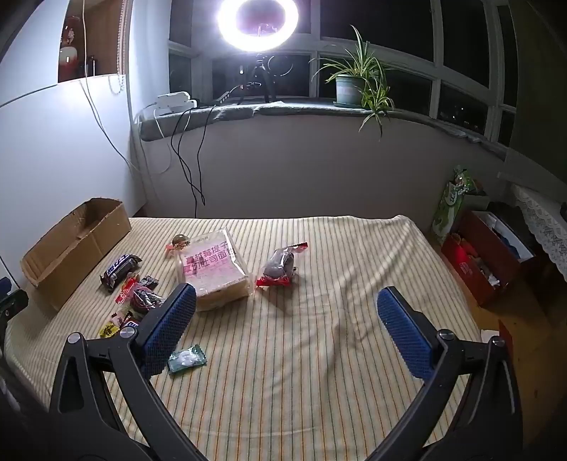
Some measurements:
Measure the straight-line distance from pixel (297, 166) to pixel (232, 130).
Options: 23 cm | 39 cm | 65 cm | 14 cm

23 cm

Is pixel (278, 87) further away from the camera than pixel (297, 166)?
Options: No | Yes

Yes

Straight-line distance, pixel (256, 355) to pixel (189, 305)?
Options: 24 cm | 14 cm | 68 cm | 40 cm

14 cm

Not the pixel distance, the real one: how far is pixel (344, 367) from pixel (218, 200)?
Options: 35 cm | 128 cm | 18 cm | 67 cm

67 cm

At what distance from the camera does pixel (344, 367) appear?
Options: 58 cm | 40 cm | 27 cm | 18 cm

18 cm

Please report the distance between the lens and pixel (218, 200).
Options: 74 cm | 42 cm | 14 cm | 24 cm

74 cm

